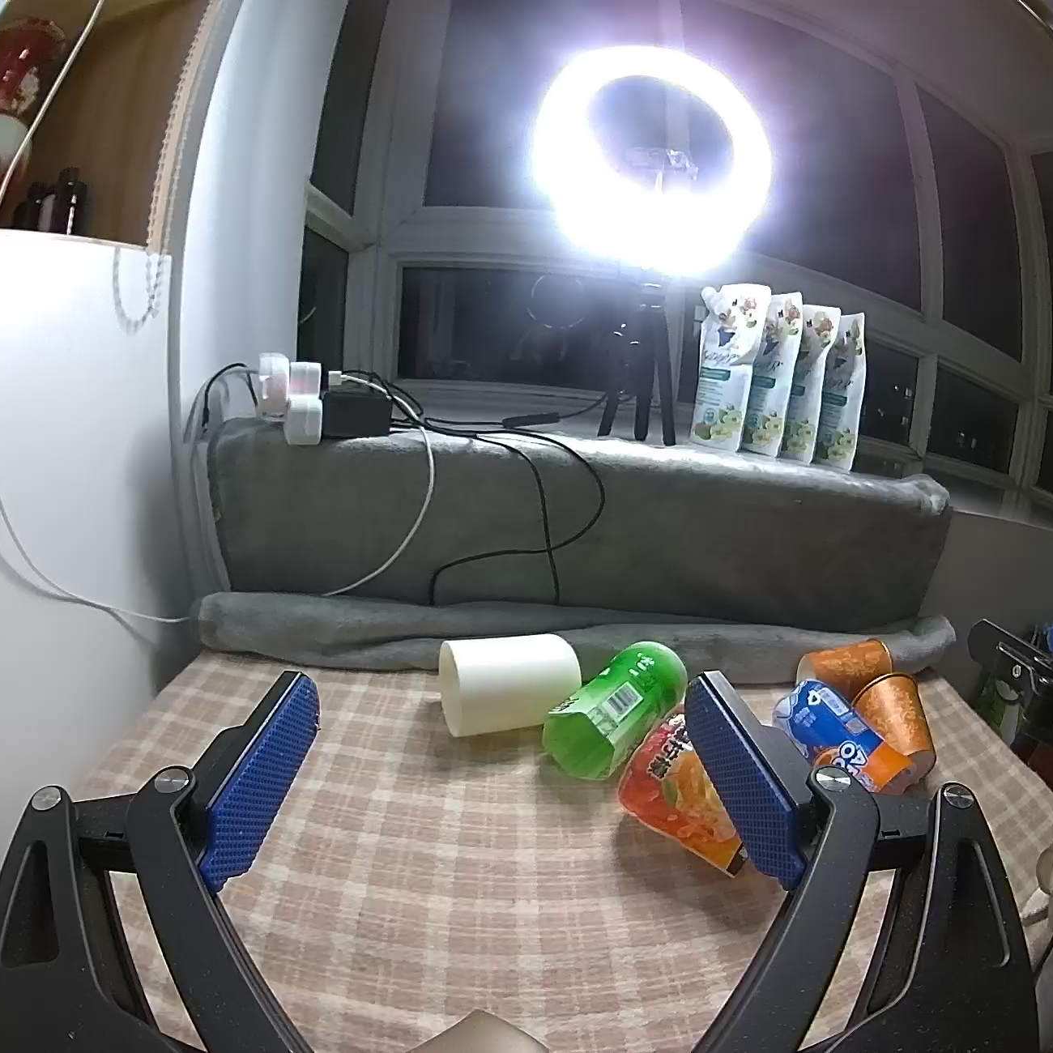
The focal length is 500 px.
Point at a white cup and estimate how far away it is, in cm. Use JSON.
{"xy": [504, 681], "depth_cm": 34.0}
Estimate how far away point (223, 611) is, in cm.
41.0
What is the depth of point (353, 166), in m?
0.879
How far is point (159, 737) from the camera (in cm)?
30.3
